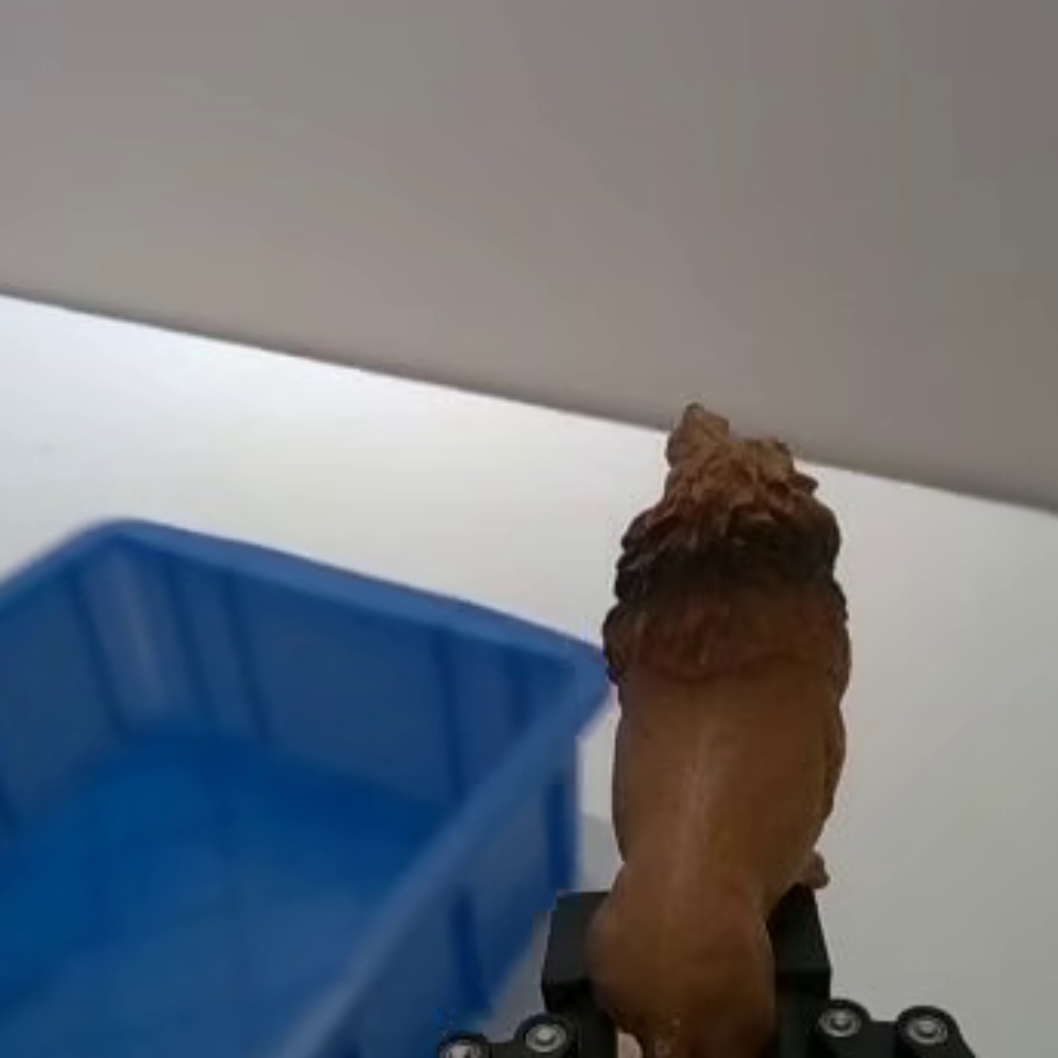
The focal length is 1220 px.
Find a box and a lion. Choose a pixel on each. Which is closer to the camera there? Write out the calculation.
Box: pixel (136, 893), depth ≈ 33.9 cm
Lion: pixel (718, 742), depth ≈ 15.9 cm
Comparison: 15.9 < 33.9
Closer to the camera: lion
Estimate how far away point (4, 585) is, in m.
0.343
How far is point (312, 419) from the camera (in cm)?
59.3
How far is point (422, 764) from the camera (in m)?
0.365
